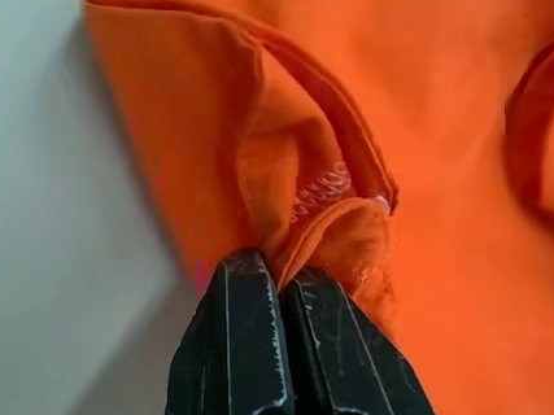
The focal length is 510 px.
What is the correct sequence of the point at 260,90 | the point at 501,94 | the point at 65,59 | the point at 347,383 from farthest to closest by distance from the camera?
1. the point at 501,94
2. the point at 65,59
3. the point at 260,90
4. the point at 347,383

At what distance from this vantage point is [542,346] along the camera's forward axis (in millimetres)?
192

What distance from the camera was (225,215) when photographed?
106 mm

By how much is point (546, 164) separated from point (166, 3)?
153mm

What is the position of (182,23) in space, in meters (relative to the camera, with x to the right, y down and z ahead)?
(-0.019, -0.038, 0.105)

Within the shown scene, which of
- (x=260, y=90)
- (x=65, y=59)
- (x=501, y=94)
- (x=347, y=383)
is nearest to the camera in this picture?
(x=347, y=383)

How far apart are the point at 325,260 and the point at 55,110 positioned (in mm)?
85

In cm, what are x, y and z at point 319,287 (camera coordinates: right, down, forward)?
(0.7, 1.2, 7.9)

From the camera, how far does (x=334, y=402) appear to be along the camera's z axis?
6.0 cm

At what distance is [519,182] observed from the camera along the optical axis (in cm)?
20.1

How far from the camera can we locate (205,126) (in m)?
0.106

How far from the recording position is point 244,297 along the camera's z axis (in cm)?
7.2

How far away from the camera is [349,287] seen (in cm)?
9.3

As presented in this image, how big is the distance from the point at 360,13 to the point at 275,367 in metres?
0.126

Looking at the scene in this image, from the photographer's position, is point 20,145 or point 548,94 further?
point 548,94

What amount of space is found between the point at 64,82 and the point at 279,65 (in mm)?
67

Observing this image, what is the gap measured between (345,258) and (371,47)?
91 millimetres

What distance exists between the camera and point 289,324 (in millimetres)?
74

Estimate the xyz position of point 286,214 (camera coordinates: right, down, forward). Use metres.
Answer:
(0.001, 0.001, 0.092)

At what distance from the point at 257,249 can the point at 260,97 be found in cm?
2.8

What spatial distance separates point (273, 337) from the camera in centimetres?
6.6

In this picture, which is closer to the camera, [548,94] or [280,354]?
[280,354]

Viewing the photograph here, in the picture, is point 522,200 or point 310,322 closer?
point 310,322
